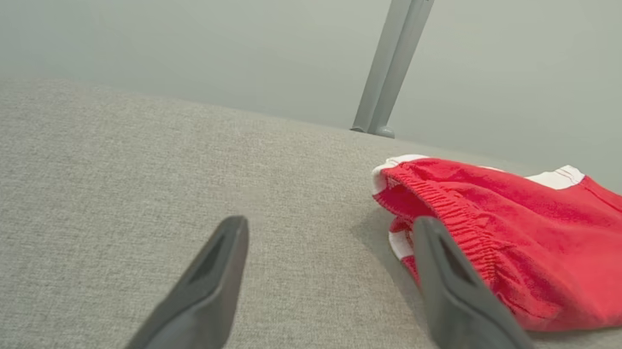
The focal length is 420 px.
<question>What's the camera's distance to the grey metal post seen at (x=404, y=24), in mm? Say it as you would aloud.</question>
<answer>six hundred ninety-four millimetres</answer>
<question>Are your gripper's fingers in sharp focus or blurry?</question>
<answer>Blurry</answer>
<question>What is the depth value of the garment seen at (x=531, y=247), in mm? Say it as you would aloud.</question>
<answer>two hundred forty-eight millimetres</answer>
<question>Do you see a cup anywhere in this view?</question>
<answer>No</answer>
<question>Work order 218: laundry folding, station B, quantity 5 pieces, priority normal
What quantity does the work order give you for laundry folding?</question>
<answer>5 pieces</answer>
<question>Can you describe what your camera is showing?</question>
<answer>A crumpled piece of red fabric with white trim lies on a grey textured surface, with my two gripper fingers in front and a pale wall and a grey metal post behind.</answer>
